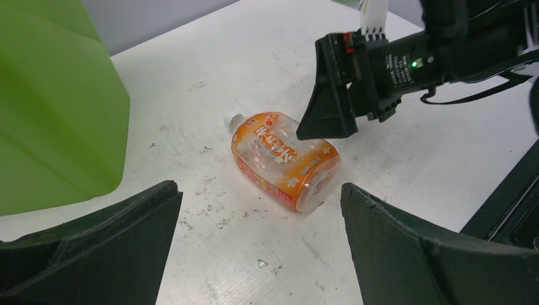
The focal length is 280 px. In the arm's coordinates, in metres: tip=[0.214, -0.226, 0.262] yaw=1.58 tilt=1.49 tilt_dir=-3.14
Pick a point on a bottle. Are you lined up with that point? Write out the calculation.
Bottle: pixel (288, 164)
Spot straight below the gripper: (264, 278)
Gap right in the image ≈ 0.032 m
Gap up in the image ≈ 0.130 m
Image right, in the arm's axes = (cos(yaw), sin(yaw)) = (cos(1.58), sin(1.58)) = (-0.009, 1.000)
Image up, in the arm's axes = (-sin(yaw), cos(yaw)) = (-1.000, -0.009)
Move = gap right × image right + gap up × image up = 0.032 × (-0.009, 1.000) + 0.130 × (-1.000, -0.009) = (-0.130, 0.031) m
Target = tip + move = (0.214, -0.226) + (-0.130, 0.031) = (0.084, -0.195) m
Distance to move = √((-0.130)² + 0.031²) = 0.134 m
Lined up (within 0.02 m)? 0.134 ≥ 0.02, so no
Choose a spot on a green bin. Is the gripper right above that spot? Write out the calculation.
Green bin: pixel (64, 98)
Spot straight below the gripper: (264, 278)
Gap right in the image ≈ -0.222 m
Gap up in the image ≈ 0.152 m
Image right, in the arm's axes = (cos(yaw), sin(yaw)) = (cos(1.58), sin(1.58)) = (-0.009, 1.000)
Image up, in the arm's axes = (-sin(yaw), cos(yaw)) = (-1.000, -0.009)
Move = gap right × image right + gap up × image up = -0.222 × (-0.009, 1.000) + 0.152 × (-1.000, -0.009) = (-0.150, -0.223) m
Target = tip + move = (0.214, -0.226) + (-0.150, -0.223) = (0.064, -0.449) m
Distance to move = √((-0.150)² + (-0.223)²) = 0.269 m
Lined up (within 0.02 m)? 0.269 ≥ 0.02, so no
